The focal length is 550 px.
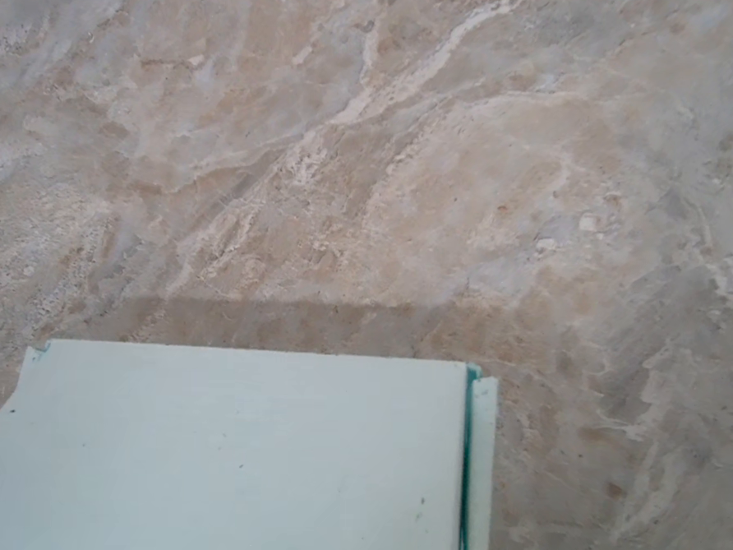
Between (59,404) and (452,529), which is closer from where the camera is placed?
(452,529)

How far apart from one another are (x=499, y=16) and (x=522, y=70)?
0.03 meters

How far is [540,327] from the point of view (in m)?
0.20

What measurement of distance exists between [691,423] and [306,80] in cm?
20.3

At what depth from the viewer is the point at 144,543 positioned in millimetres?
122

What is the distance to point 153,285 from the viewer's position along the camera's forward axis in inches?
9.38

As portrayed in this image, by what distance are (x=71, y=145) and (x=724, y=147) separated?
0.928ft

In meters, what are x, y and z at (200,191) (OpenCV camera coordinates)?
(-0.076, -0.032, 0.254)

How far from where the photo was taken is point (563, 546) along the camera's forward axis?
0.557 feet

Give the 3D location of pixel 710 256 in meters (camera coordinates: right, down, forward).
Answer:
(0.118, -0.003, 0.201)

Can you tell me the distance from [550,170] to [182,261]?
155mm

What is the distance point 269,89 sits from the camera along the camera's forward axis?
0.885 ft

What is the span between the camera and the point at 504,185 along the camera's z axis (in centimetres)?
22.7

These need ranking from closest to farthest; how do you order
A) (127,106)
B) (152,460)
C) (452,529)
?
(452,529), (152,460), (127,106)

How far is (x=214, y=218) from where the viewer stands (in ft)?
0.81

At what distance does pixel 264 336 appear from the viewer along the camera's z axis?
21.9 cm

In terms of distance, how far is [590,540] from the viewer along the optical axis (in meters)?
0.17

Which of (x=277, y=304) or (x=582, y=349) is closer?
(x=582, y=349)

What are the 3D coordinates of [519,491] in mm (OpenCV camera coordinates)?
(51, 69, 179)

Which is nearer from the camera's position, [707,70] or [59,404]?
[59,404]

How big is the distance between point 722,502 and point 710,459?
0.01 m

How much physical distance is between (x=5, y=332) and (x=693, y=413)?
0.28 metres

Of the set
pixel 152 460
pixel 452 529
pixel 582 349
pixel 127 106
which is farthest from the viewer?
pixel 127 106
